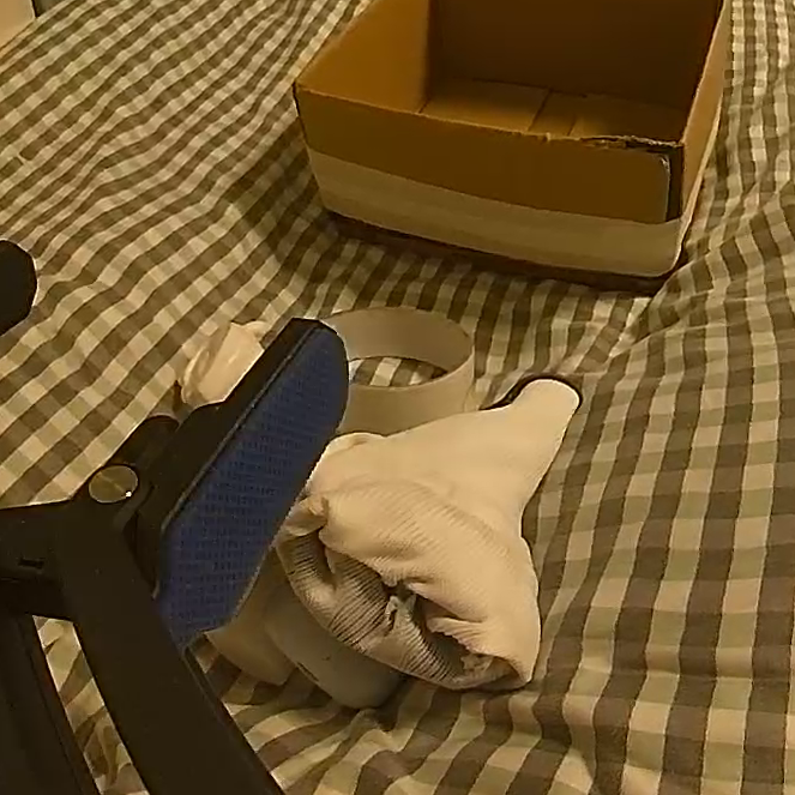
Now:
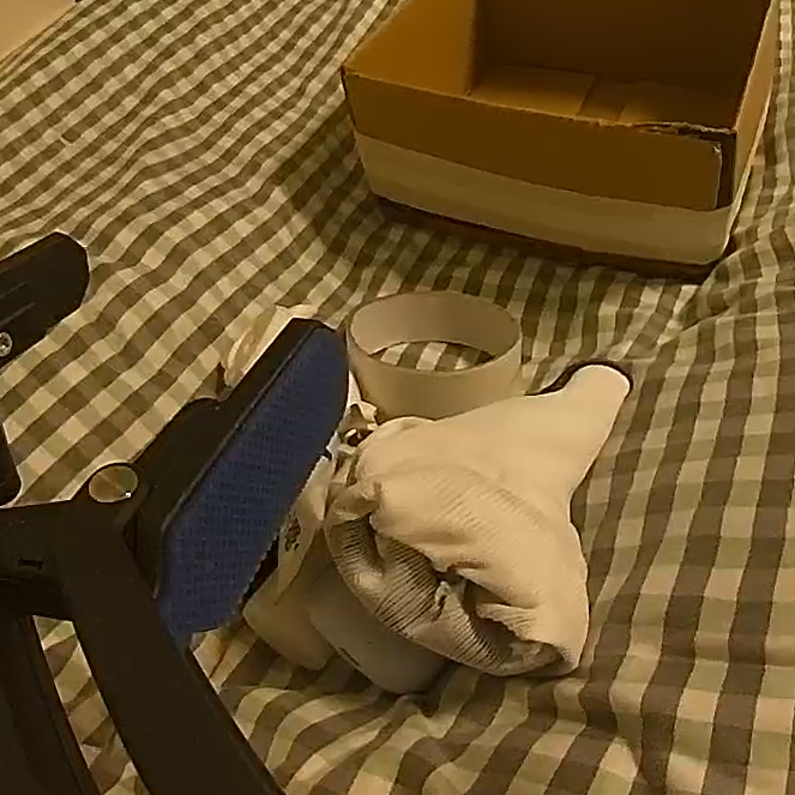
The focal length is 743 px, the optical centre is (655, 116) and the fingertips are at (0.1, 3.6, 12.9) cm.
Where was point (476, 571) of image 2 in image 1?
[425, 585]
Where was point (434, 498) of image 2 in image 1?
[382, 513]
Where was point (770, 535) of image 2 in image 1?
[718, 547]
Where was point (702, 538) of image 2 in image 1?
[651, 551]
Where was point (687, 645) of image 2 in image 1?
[638, 658]
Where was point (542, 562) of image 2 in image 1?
[491, 577]
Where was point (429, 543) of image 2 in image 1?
[379, 558]
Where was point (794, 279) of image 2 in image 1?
[744, 291]
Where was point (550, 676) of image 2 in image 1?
[504, 690]
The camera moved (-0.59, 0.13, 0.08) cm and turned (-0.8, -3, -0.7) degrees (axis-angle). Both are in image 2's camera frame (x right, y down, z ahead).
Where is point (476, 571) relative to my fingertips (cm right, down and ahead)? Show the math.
Same point in image 1: (425, 585)
Lens distortion: too large to triangulate
Estimated depth ~ 14.5 cm
Right of the camera ~ -4.2 cm
Down from the camera ~ 10.5 cm
Offset = (right, down, depth) - fingertips = (-4.2, 10.5, 14.5) - (0.1, 3.6, 12.9) = (-4.3, 6.9, 1.6) cm
Between the fingers? no
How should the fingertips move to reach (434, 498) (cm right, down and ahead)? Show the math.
Same point in image 1: (382, 513)
Lens distortion: too large to triangulate
Estimated depth ~ 15.7 cm
Right of the camera ~ -5.4 cm
Down from the camera ~ 9.2 cm
Offset = (right, down, depth) - fingertips = (-5.4, 9.2, 15.7) - (0.1, 3.6, 12.9) = (-5.5, 5.6, 2.8) cm
Between the fingers? no
